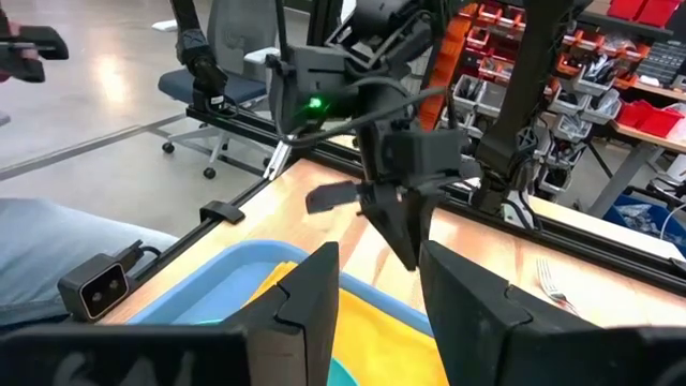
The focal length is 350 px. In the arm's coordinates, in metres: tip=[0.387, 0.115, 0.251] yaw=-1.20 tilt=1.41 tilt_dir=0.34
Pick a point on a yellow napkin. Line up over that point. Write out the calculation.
Yellow napkin: pixel (384, 352)
Spot straight below the gripper: below the image
Offset right in the image ≈ 0.075 m
Offset up in the image ≈ 0.147 m
Image right, in the arm's axes = (cos(yaw), sin(yaw)) = (cos(-1.20), sin(-1.20)) = (0.362, -0.932)
Image up, in the arm's axes = (-sin(yaw), cos(yaw)) = (0.932, 0.362)
Move = offset right * image right + offset up * image up = 0.075 * (0.362, -0.932) + 0.147 * (0.932, 0.362) = (0.164, -0.017) m
Target = tip + move = (0.387, 0.115) + (0.164, -0.017) = (0.551, 0.098) m
Distance to move = sqrt(0.164^2 + (-0.017)^2) = 0.165 m
Lined up before moving (within 0.02 m)? 0.165 >= 0.02, so no
